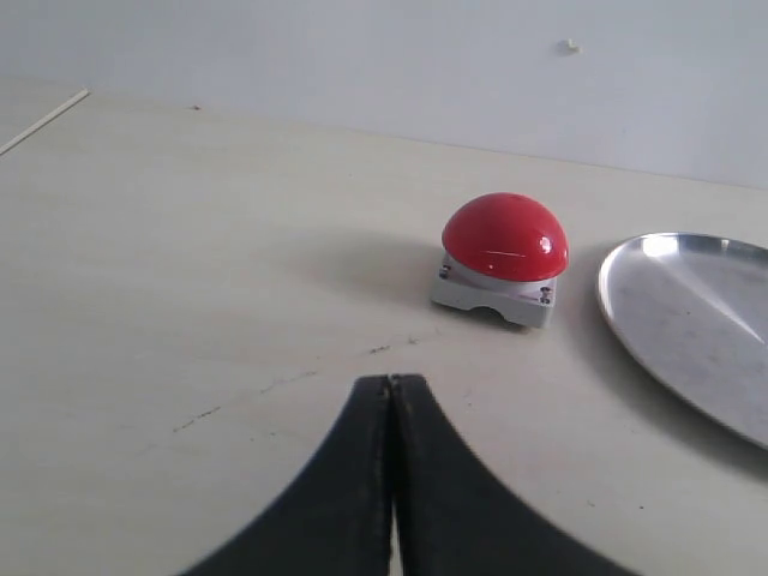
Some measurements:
The red button at pixel (503, 235) and the plate at pixel (697, 324): distance? Use cm. Answer: 17.6 cm.
Quick one: is the red button at pixel (503, 235) under 16 cm wide? Answer: Yes.
